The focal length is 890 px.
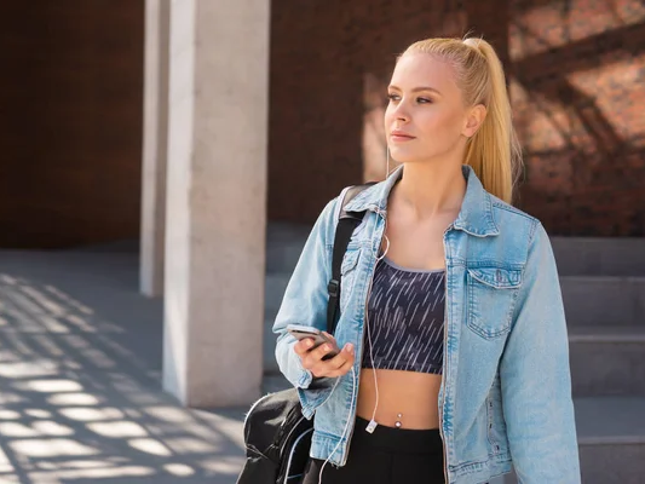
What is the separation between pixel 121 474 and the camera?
4.68 m

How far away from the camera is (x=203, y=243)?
611 cm

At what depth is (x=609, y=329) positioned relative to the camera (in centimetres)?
621

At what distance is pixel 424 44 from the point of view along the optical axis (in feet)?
7.16

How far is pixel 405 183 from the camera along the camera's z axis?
2285mm

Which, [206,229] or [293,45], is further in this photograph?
[293,45]

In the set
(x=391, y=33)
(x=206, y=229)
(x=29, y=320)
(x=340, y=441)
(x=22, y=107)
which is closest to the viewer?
(x=340, y=441)

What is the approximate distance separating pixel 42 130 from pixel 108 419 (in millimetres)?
13126

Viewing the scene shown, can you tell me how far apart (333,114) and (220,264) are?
7.73 metres

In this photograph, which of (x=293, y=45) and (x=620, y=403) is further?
(x=293, y=45)

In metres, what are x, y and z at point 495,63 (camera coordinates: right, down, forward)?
(0.44, -0.46, 2.26)

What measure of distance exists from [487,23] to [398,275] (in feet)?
29.9

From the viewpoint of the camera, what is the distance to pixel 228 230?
6.16 m

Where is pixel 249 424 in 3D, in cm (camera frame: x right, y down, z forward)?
(-19, 47, 229)

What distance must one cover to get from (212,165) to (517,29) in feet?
17.3

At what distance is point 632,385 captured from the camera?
219 inches

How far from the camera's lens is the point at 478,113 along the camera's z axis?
2.23 meters

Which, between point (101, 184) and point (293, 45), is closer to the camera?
point (293, 45)

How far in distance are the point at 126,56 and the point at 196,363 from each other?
13049 millimetres

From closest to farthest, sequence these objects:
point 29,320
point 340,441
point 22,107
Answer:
1. point 340,441
2. point 29,320
3. point 22,107

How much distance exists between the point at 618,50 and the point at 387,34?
4538mm

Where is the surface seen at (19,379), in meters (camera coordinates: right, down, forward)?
(-2.25, 1.02, 6.62)

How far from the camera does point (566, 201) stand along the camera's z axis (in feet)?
29.8
